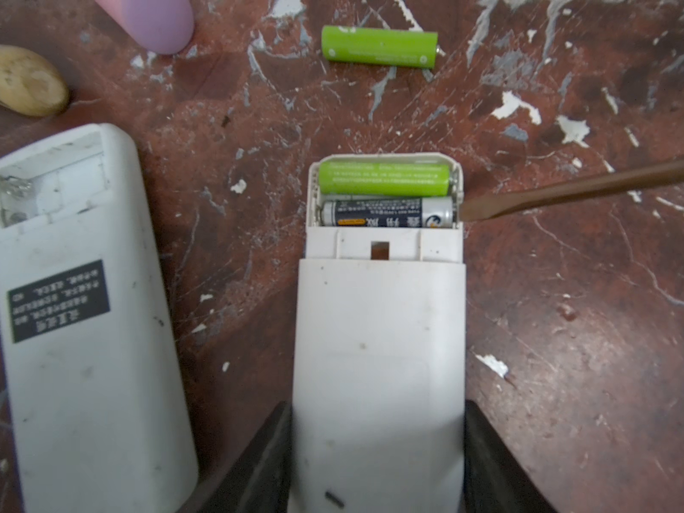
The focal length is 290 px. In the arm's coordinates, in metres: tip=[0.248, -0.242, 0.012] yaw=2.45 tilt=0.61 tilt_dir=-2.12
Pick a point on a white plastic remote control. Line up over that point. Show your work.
White plastic remote control: at (378, 333)
Going straight down, the gripper lands at: (377, 422)
Error right in the image ≈ 0.002 m
Error up in the image ≈ 0.028 m
Image right, in the arm's axes = (cos(yaw), sin(yaw)) = (cos(2.45), sin(2.45)) = (-0.770, 0.638)
Image up, in the arm's axes = (-sin(yaw), cos(yaw)) = (-0.638, -0.770)
Move = error right × image right + error up × image up = 0.002 × (-0.770, 0.638) + 0.028 × (-0.638, -0.770) = (-0.019, -0.020) m
Goal = tip + move = (0.248, -0.242) + (-0.019, -0.020) = (0.229, -0.262) m
Distance to move = √((-0.019)² + (-0.020)²) = 0.028 m
Lined up already (within 0.02 m)? 0.028 ≥ 0.02, so no
